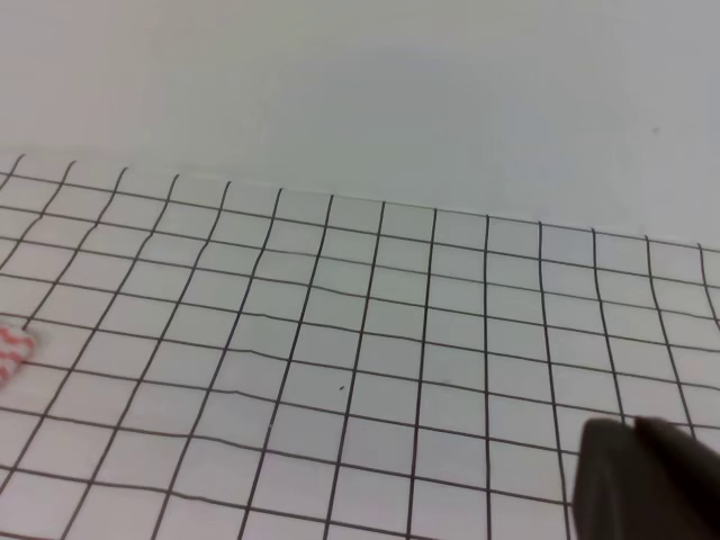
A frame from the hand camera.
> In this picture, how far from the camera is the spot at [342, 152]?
Around 0.607 metres
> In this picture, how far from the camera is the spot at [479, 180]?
Around 0.612 metres
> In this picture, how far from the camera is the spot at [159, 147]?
Around 0.622 metres
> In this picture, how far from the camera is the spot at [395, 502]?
Around 0.411 metres
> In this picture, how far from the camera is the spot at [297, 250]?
Around 0.567 metres
